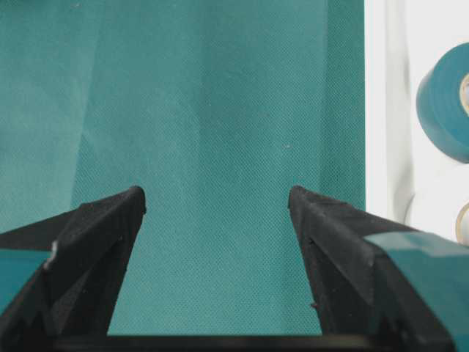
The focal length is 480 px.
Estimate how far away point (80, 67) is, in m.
0.28
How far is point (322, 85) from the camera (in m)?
0.29
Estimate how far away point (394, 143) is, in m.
0.28
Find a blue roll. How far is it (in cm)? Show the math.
Pixel: (443, 89)
Edges: (442, 56), (442, 151)
Apparent size = 151 − 56 = 95 px
True size ≈ 5.6 cm
Distance = focal length × true size ÷ apparent size = 480 × 5.6 ÷ 95 = 28.3 cm
